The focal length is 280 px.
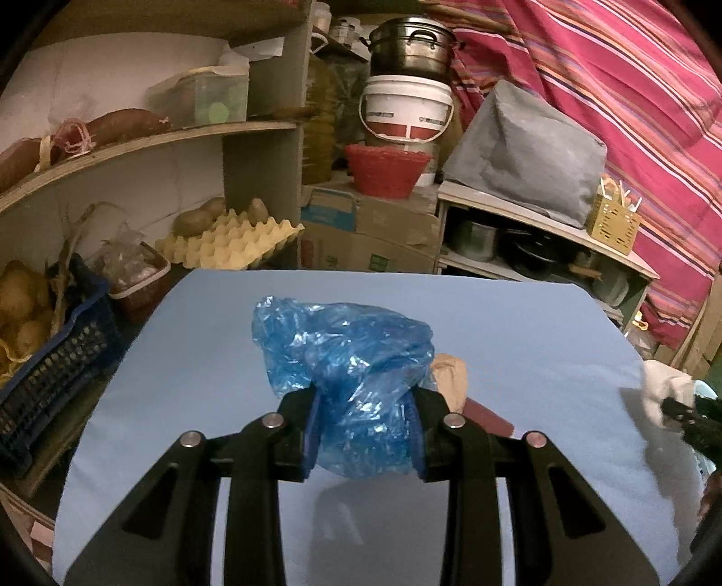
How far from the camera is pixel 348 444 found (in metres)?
0.093

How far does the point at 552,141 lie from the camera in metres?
0.542

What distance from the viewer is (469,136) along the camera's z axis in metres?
0.727

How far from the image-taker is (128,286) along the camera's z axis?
31.9cm

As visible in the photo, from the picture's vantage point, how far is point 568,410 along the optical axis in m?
0.211

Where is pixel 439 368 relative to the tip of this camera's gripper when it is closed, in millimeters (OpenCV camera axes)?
(61, 21, 74)

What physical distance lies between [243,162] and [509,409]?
0.784 metres

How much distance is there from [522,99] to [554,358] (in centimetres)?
74.7

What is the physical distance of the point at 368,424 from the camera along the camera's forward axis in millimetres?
92

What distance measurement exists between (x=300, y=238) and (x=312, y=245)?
0.040 meters

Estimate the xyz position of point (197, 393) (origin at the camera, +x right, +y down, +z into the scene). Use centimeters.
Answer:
(-14.9, 8.8, 21.0)

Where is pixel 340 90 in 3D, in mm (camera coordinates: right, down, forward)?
(-75, -721, 776)

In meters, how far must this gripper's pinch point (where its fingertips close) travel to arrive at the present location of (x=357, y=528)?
0.119

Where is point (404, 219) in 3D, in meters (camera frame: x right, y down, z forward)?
(0.099, -0.175, 0.611)

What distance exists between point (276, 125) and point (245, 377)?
517 mm

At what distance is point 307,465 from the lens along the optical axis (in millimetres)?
65

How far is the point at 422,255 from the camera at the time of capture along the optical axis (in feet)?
2.050

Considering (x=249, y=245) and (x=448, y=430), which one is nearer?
(x=448, y=430)

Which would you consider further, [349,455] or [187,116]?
[187,116]

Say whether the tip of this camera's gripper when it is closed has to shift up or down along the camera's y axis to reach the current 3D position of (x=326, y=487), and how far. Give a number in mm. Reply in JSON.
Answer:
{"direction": "down", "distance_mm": 99}

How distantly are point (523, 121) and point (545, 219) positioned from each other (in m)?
0.286

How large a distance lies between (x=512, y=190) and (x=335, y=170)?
23.64 inches

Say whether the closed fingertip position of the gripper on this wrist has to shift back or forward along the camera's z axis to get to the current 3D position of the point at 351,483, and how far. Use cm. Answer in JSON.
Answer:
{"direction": "forward", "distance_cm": 3.4}

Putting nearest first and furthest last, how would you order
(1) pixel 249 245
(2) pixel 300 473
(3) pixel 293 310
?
(2) pixel 300 473, (3) pixel 293 310, (1) pixel 249 245

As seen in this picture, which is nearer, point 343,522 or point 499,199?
point 343,522

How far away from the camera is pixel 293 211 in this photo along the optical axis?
0.675 m

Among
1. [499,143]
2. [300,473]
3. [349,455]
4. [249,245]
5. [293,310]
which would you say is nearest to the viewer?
[300,473]
